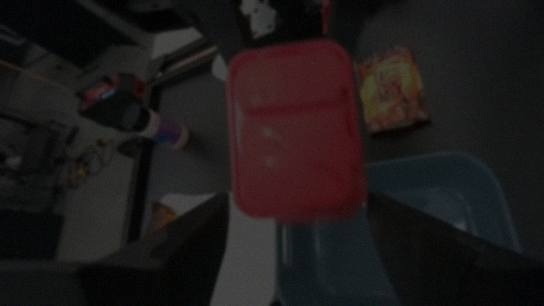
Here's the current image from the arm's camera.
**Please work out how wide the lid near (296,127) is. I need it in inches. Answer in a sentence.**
My estimate is 1.9 in.

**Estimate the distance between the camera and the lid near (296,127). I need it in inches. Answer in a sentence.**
It's 3.9 in away.

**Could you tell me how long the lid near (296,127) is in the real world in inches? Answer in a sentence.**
I'd say 2.7 in.

